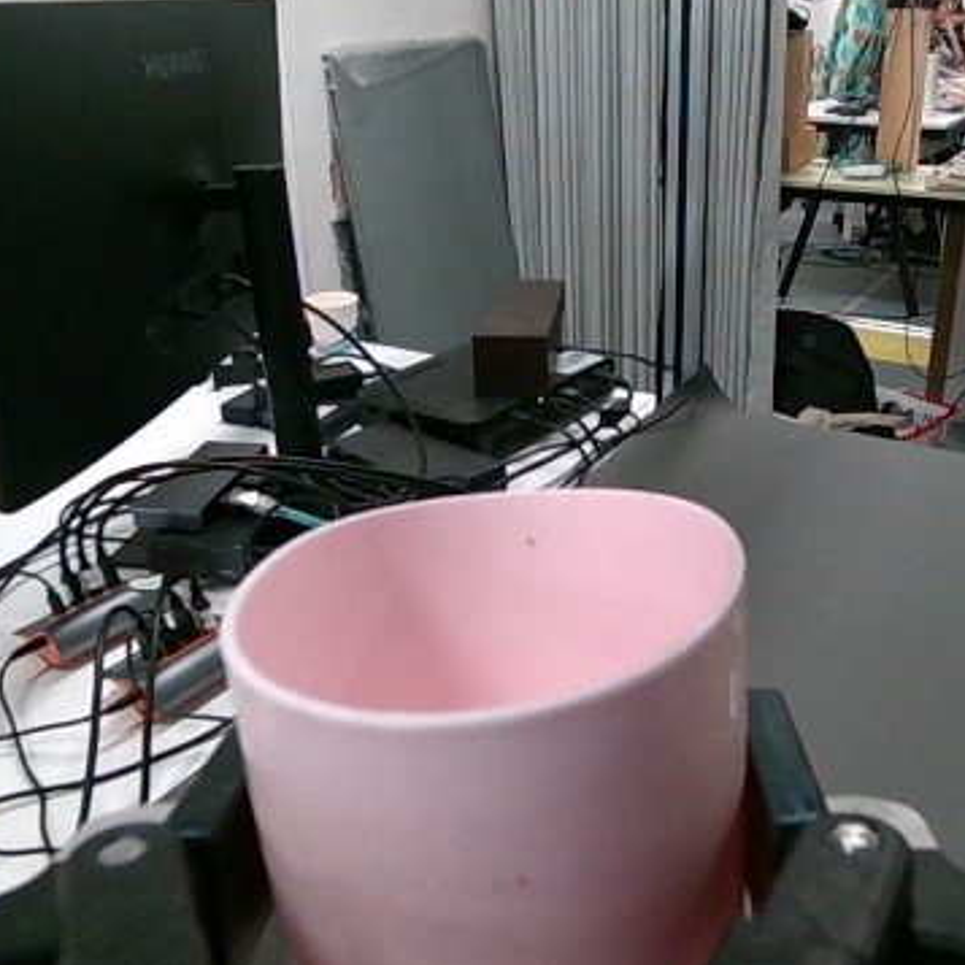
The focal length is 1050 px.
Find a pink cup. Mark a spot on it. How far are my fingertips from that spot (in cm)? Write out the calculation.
Where the fingertips would meet: pixel (521, 782), depth: about 16.4 cm
Pink cup: pixel (466, 890), depth: about 10.7 cm
Forward = object depth - fingertip depth = 10.7 - 16.4 = -5.7 cm
Right of the fingertips: about -0.2 cm
Down from the fingertips: about -1.1 cm
Straight-line distance = sqrt(forward^2 + right^2 + down^2) = sqrt((-5.7)^2 + (-0.2)^2 + (-1.1)^2) = 5.8 cm
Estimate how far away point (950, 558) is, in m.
0.894
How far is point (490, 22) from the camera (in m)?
2.543
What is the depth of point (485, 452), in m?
1.067
